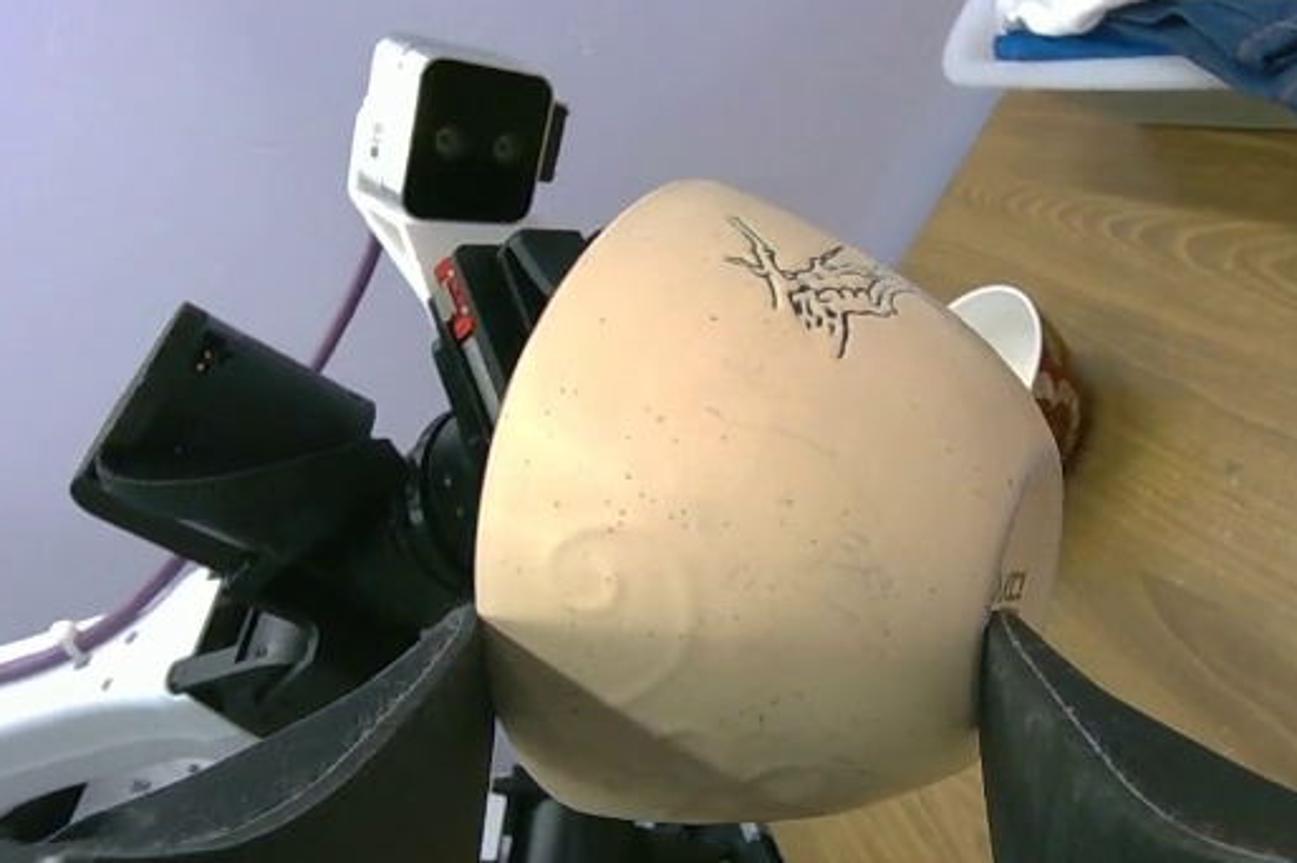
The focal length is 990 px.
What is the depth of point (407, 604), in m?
0.307
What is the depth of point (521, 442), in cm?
12.6
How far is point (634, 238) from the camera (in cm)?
13.7
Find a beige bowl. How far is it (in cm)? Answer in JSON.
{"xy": [755, 551], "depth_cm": 12.3}
